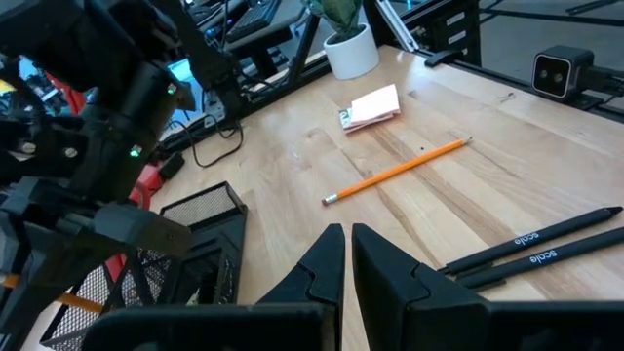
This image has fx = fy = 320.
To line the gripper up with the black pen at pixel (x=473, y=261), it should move 4.6 in to the right and 3.6 in down.
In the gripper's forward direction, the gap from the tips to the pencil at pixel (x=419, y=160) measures 10.0 in.
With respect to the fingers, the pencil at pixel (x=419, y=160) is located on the right.
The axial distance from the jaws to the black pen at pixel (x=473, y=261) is 4.6 in.
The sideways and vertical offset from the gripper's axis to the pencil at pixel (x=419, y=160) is 4.4 in to the right and 1.9 in down.
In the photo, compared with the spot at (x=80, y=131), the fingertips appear lower.
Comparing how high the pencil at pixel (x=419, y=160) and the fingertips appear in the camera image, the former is higher.
